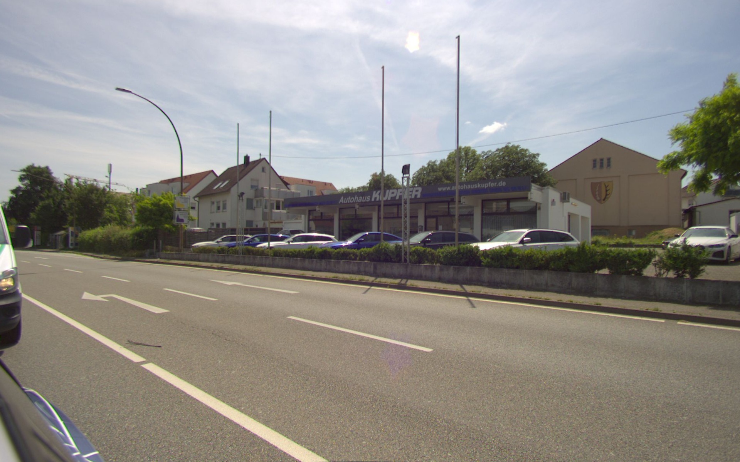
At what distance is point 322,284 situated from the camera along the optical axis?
1171 cm

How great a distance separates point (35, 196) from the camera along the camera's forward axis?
6900 centimetres

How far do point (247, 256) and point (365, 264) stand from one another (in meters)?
7.95

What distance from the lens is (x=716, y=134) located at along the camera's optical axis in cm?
709

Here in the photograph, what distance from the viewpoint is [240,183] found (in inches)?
1941

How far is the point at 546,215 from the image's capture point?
20.8 metres

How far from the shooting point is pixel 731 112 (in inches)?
266

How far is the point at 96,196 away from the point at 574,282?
2419 inches

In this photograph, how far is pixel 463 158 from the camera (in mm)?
66969

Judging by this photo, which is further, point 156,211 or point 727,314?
point 156,211

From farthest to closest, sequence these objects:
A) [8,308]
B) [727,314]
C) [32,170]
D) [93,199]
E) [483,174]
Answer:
1. [32,170]
2. [93,199]
3. [483,174]
4. [727,314]
5. [8,308]

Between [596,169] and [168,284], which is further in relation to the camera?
[596,169]

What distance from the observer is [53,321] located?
6.92 meters

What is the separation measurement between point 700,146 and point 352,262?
956 centimetres

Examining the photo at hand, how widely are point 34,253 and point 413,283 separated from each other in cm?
6638

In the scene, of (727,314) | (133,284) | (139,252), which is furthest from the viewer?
(139,252)

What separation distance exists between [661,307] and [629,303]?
0.52 m

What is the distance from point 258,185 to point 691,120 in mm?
48026

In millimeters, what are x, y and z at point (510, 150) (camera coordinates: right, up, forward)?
(16874, 8863, 44410)

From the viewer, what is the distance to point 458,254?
10.7m

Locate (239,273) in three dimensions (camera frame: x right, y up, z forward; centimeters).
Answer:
(-508, -177, 1573)

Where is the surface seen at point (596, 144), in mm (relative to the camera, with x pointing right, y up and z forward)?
(29110, 10376, 48241)
